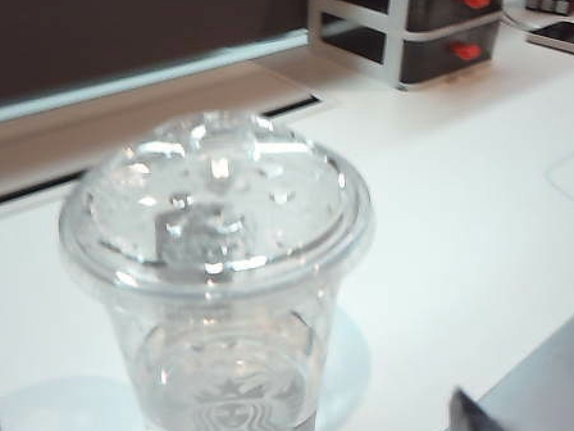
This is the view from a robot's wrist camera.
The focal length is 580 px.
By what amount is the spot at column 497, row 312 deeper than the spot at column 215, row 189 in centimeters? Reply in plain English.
The spot at column 497, row 312 sits deeper in the scene than the spot at column 215, row 189, by 13.1 cm.

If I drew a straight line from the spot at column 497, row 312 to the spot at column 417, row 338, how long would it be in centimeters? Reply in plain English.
The direct distance between the spot at column 497, row 312 and the spot at column 417, row 338 works out to 4.9 cm.

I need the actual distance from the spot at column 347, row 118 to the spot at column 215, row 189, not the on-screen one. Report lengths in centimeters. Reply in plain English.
As the crow flies, the spot at column 347, row 118 to the spot at column 215, row 189 is 34.2 cm.

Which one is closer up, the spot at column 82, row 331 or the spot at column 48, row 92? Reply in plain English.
Of the spot at column 82, row 331 and the spot at column 48, row 92, nearest the camera position is the spot at column 82, row 331.

